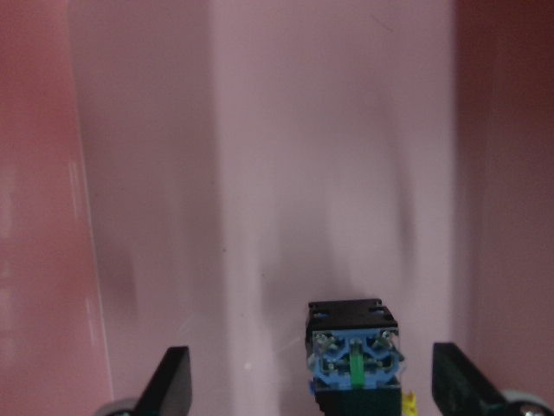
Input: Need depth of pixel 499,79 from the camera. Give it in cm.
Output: 16.0 cm or so.
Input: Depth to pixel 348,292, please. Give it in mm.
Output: Looks like 176 mm.
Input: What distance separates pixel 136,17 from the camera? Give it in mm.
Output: Around 160 mm.
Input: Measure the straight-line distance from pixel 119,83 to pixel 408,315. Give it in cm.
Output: ~15.7 cm
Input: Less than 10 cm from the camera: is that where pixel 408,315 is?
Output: nope
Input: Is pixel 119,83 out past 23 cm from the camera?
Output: nope
